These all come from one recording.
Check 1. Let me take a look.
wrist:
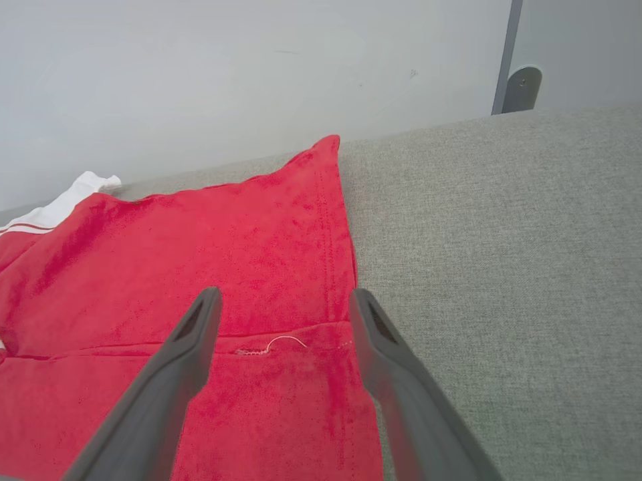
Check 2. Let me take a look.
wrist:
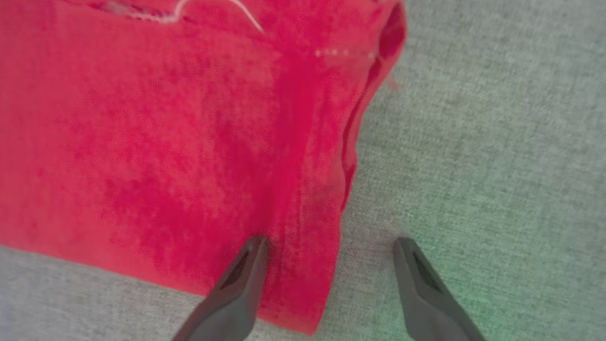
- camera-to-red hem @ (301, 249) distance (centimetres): 10
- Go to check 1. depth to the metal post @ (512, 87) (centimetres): 46
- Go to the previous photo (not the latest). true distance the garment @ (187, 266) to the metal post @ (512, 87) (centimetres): 47
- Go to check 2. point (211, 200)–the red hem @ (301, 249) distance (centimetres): 3
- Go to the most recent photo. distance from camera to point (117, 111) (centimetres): 10
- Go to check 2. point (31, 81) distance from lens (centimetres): 10
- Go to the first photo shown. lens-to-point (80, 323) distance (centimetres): 23
